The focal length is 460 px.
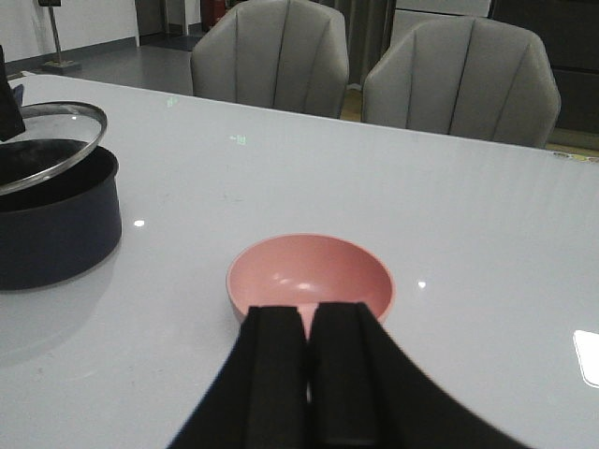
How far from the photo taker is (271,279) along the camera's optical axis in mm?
418

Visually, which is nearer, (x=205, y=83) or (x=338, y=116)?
(x=338, y=116)

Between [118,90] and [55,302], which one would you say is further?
[118,90]

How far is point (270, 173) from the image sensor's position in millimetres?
679

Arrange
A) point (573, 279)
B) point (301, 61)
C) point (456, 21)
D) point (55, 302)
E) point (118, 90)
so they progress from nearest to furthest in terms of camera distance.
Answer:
point (55, 302), point (573, 279), point (118, 90), point (456, 21), point (301, 61)

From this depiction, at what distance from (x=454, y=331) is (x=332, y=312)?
1.120 feet

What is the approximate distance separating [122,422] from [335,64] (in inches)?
43.75

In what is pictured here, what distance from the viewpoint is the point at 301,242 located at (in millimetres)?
423

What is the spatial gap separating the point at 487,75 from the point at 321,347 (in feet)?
4.15

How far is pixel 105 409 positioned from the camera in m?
0.32

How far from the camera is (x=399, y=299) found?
1.454ft

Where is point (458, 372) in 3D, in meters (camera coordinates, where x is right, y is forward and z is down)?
(0.128, 0.370, 0.127)

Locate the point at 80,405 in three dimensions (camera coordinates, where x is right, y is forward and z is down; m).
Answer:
(-0.150, 0.323, 0.133)

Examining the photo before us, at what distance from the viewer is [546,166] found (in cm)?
76.0

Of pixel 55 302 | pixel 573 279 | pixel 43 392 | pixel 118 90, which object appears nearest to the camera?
pixel 43 392

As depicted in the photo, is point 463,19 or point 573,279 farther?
point 463,19

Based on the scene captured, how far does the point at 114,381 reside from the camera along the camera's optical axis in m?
0.34

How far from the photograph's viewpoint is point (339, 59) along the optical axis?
49.37 inches

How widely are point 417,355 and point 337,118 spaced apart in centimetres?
97.9

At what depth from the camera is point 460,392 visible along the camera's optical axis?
13.93 inches

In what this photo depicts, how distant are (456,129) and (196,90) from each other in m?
0.76

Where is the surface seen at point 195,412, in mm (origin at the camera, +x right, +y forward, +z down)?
(-16, 74, 32)
